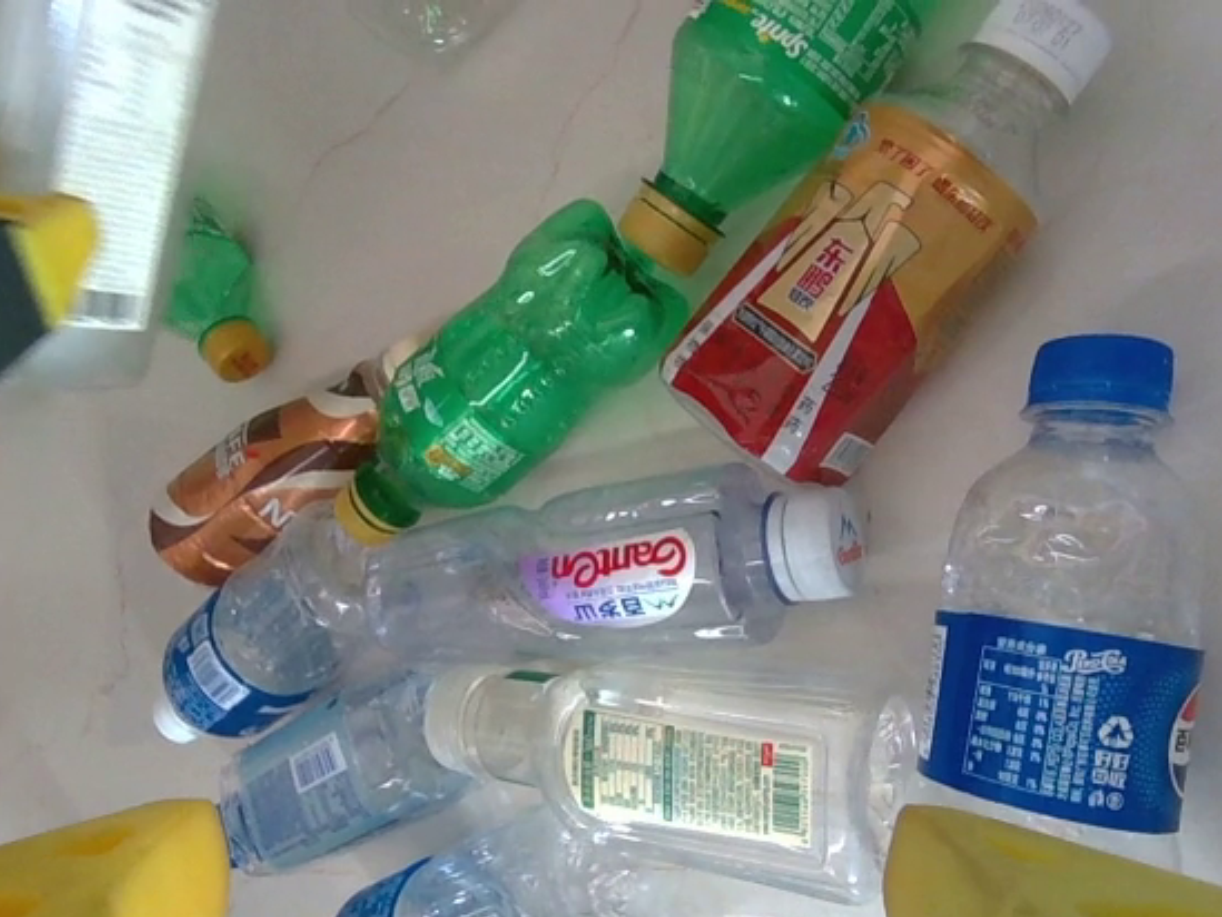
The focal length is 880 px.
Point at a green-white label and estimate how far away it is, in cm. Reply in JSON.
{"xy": [635, 768], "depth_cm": 24.9}
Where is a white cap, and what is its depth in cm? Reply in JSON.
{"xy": [813, 533], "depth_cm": 23.8}
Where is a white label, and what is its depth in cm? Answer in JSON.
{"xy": [141, 45], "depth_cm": 24.6}
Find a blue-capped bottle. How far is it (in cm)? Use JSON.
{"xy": [1062, 702], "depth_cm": 18.8}
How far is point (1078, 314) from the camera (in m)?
0.239
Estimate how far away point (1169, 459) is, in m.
0.225
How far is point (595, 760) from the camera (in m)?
0.258
